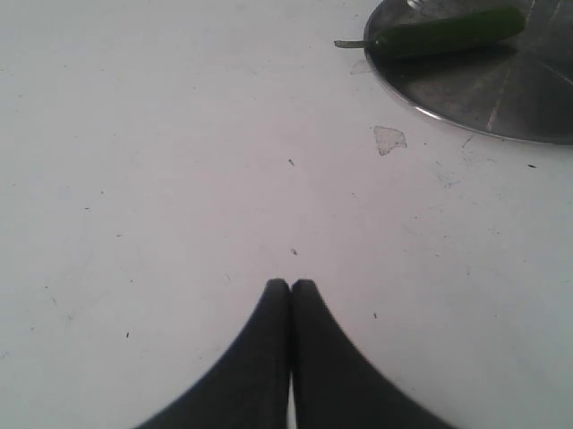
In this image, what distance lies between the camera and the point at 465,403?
187 mm

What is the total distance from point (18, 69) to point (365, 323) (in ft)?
1.34

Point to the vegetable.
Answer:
[443, 33]

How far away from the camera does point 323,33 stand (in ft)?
1.37

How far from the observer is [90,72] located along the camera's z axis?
40.8 cm

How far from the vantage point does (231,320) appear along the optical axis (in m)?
0.22

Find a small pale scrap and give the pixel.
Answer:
(390,139)

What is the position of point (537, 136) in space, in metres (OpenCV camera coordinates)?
(0.164, -0.038, 0.288)

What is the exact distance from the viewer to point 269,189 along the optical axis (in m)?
0.28

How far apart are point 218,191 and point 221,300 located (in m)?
0.08

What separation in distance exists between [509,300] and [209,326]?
148 millimetres

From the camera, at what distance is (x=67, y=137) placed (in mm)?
344

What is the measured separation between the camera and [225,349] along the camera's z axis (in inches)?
8.38

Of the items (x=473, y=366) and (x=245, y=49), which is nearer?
(x=473, y=366)

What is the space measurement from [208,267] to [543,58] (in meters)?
0.30

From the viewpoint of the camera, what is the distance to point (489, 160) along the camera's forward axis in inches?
11.09

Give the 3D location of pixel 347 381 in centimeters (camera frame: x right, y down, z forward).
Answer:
(1.0, 3.0, 7.1)

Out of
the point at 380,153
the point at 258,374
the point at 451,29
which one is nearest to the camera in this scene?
the point at 258,374

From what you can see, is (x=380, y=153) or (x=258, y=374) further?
(x=380, y=153)
